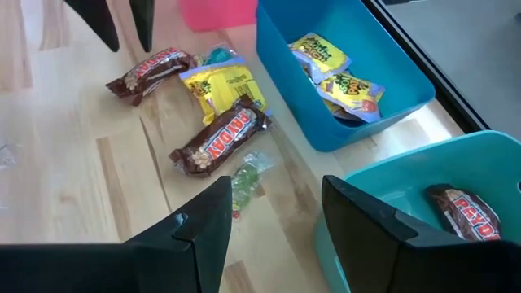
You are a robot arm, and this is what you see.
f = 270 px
Which of the yellow candy packet located at 326,61 or the dark brown candy bar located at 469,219 could be slid left, as the camera sees it, without getting any closer to the other? the yellow candy packet
If the gripper pushed the yellow candy packet located at 326,61 sideways away from itself, which way would the yellow candy packet located at 326,61 slide, right or left, from the camera's view? right
Where, left or right, would the dark brown candy bar be in a top-bottom flipped copy of the picture? right
